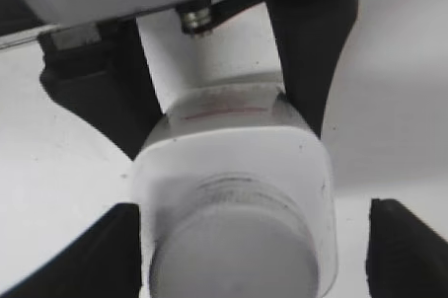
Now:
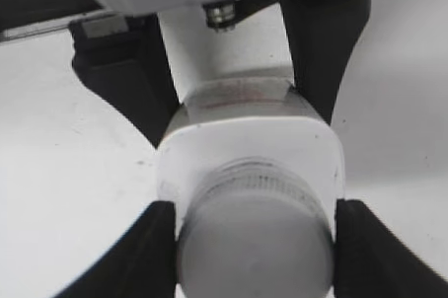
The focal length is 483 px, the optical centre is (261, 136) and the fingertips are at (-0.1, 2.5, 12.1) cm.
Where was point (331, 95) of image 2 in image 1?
[320, 101]
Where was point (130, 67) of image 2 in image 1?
[101, 79]
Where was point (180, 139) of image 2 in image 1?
[154, 154]
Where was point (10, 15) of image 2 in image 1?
out of view
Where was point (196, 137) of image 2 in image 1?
[172, 152]
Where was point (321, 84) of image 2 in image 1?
[308, 90]
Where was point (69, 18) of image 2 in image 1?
[39, 29]
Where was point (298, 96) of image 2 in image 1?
[285, 103]
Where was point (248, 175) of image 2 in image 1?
[225, 191]
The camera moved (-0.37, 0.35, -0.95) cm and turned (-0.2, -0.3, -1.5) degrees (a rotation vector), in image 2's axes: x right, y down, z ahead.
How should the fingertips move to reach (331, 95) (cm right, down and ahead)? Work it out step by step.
Match in image 1: (320, 101)
Lens distortion: small
Corrected for the turn = (320, 101) rotated by (0.2, 0.3, 1.5) degrees = (324, 101)
Shift in x = 324 − 331 = -7 px, too small to triangulate
Depth by eye ≈ 17.0 cm
Right of the camera = (x − centre x) × depth / focal length = (331 − 261) × 17.0 / 483 = 2.5 cm
Down from the camera = (y − centre y) × depth / focal length = (95 − 136) × 17.0 / 483 = -1.4 cm
From the fingertips = (right, down, depth) − fingertips = (2.5, -1.4, 17.0) − (-0.1, 2.5, 12.1) = (2.6, -3.9, 4.9) cm
If I closed now, would that point be between the fingertips? no
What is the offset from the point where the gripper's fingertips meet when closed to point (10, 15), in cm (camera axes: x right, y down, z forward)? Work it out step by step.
Match in image 1: out of view, so can't triangulate
Depth by eye ≈ 14.4 cm
Right of the camera = (x − centre x) × depth / focal length = (10 − 261) × 14.4 / 483 = -7.5 cm
Down from the camera = (y − centre y) × depth / focal length = (15 − 136) × 14.4 / 483 = -3.6 cm
From the fingertips = (right, down, depth) − fingertips = (-7.5, -3.6, 14.4) − (-0.1, 2.5, 12.1) = (-7.4, -6.1, 2.3) cm
If I closed now, would that point be between the fingertips? no
